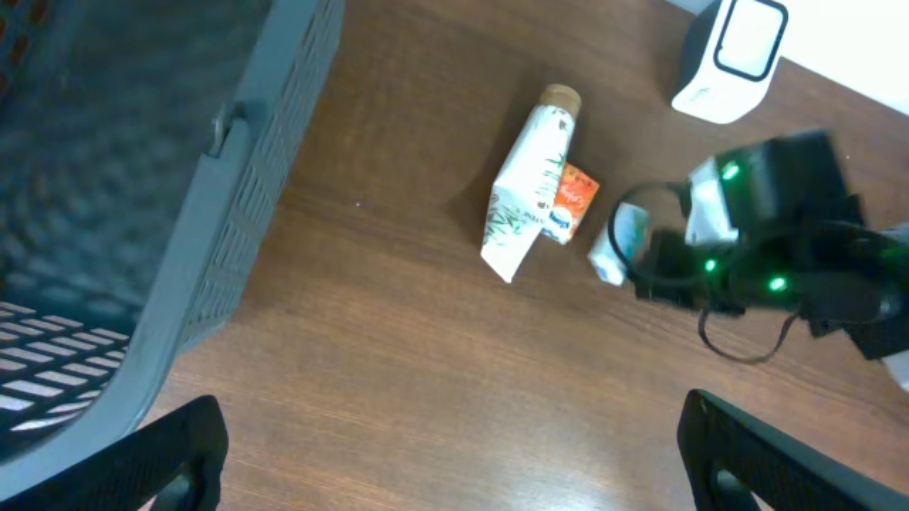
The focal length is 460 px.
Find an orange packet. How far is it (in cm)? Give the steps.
Position in the image: (578, 186)
Edges: (554, 237), (583, 172)
Span in the image = √((583 − 554)² + (237 − 172)²) = 71 px
Real span ≈ 7.9 cm
Depth = focal length × real span / span in the image = 460 × 7.9 / 71 = 51.2 cm
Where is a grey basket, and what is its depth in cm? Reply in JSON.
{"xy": [139, 185], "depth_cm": 41.9}
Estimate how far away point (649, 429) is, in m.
0.506
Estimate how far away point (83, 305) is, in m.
0.395
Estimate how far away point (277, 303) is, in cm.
44.2
